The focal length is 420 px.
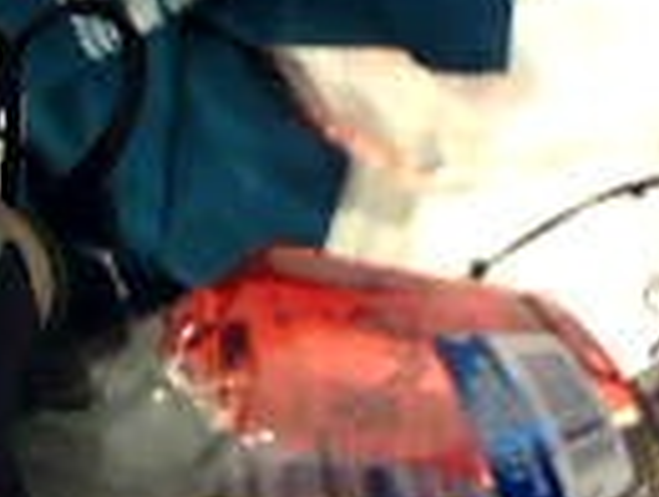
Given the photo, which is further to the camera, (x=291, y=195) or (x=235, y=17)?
(x=291, y=195)

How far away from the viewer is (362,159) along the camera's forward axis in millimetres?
249

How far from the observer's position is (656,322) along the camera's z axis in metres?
0.336

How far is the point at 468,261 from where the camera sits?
0.964ft

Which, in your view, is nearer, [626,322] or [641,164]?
[641,164]

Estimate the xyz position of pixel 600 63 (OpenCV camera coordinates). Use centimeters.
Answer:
(14.8, -10.5, 18.2)

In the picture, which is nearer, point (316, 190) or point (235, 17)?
point (235, 17)

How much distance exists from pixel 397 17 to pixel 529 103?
0.103 m

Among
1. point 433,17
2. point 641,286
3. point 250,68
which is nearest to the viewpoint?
point 433,17

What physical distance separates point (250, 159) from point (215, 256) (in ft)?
0.293

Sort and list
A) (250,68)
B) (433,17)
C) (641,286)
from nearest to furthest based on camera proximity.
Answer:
(433,17) < (250,68) < (641,286)

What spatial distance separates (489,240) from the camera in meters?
0.279

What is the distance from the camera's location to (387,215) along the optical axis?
0.896 ft

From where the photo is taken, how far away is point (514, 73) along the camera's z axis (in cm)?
19.7

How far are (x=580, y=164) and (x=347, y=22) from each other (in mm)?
173

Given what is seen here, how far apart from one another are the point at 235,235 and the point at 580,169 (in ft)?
0.771

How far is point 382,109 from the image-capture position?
8.79 inches

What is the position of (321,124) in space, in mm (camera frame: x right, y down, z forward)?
(-6, -70, 234)

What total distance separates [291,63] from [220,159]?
0.230 feet

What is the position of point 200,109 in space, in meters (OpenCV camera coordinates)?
(-0.076, -0.072, 0.223)

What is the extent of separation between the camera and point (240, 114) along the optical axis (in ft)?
0.723

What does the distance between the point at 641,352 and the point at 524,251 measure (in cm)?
25.7

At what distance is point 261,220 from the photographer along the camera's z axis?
27.2cm
